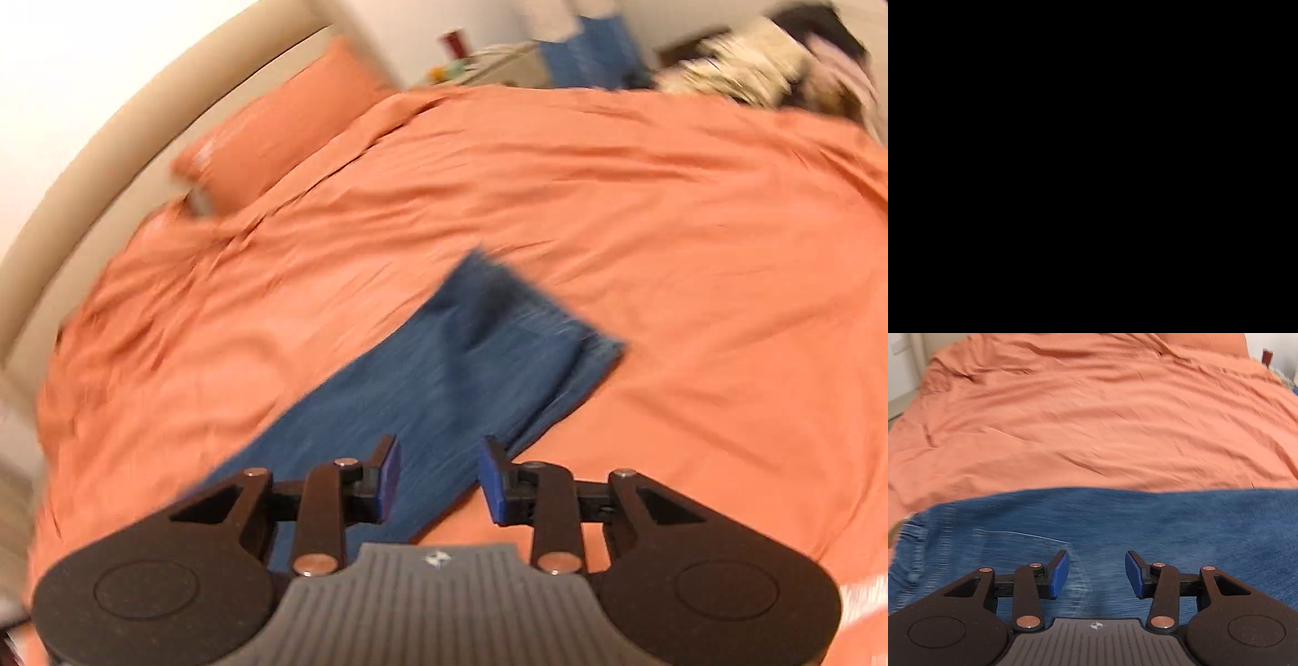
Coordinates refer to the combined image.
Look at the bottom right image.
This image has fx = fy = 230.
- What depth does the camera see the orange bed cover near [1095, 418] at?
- 43.6 centimetres
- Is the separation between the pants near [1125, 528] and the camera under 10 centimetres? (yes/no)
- no
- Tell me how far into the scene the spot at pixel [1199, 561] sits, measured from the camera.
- 24.2 centimetres
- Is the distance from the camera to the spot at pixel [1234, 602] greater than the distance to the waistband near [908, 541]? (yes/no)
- no
